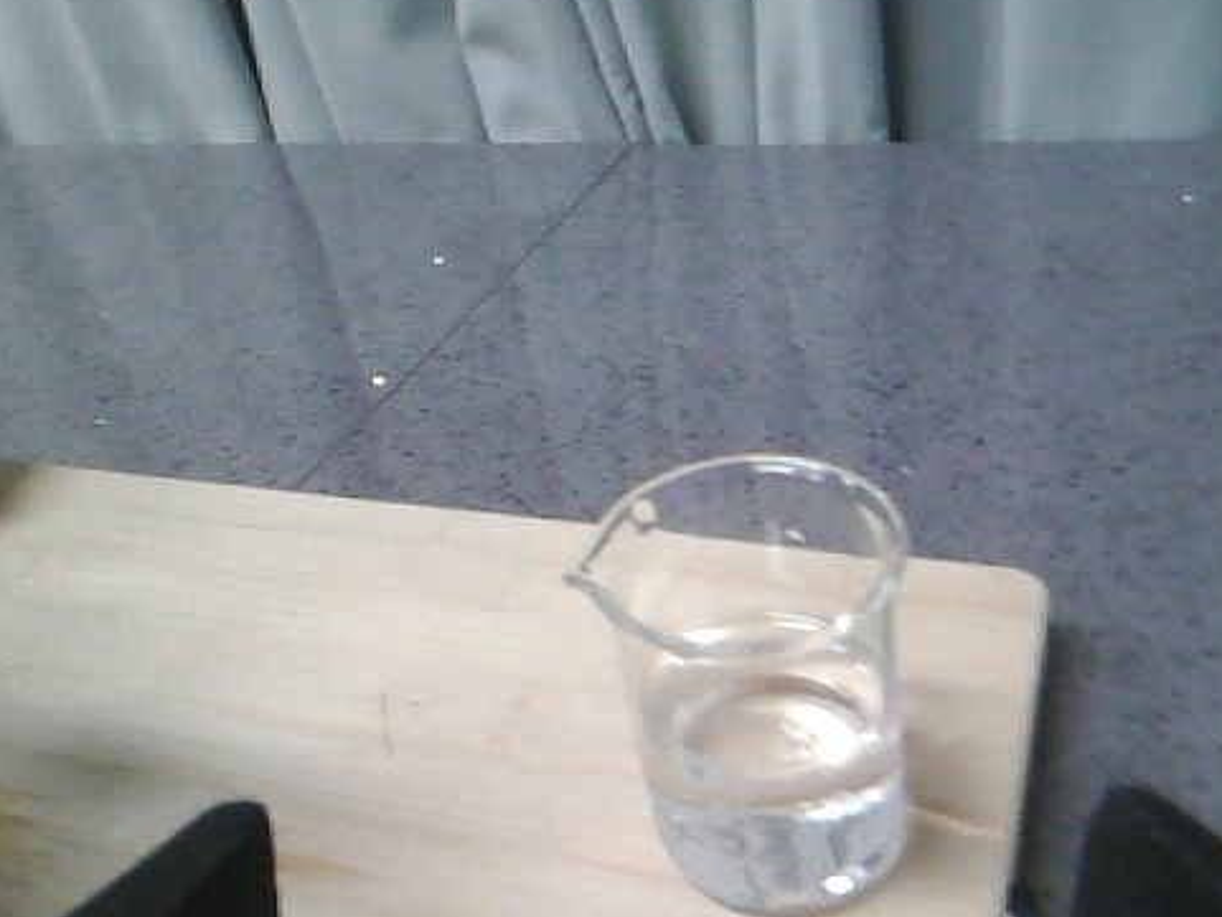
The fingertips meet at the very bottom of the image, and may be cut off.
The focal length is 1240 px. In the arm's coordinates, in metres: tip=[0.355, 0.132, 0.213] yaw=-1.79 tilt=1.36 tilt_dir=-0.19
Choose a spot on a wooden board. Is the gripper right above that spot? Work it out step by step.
Wooden board: at (110, 654)
Where the gripper would land: below the picture
Gap right in the picture ~ -0.142 m
Gap up in the picture ~ 0.147 m
Picture right, in the arm's axes = (cos(yaw), sin(yaw)) = (cos(-1.79), sin(-1.79)) = (-0.217, -0.976)
Picture up, in the arm's axes = (-sin(yaw), cos(yaw)) = (0.976, -0.217)
Move = gap right * picture right + gap up * picture up = -0.142 * (-0.217, -0.976) + 0.147 * (0.976, -0.217) = (0.174, 0.107) m
Goal = tip + move = (0.355, 0.132) + (0.174, 0.107) = (0.529, 0.239) m
Distance to move = sqrt(0.174**2 + 0.107**2) = 0.204 m
Lined up (within 0.02 m)? 0.204 >= 0.02, so no
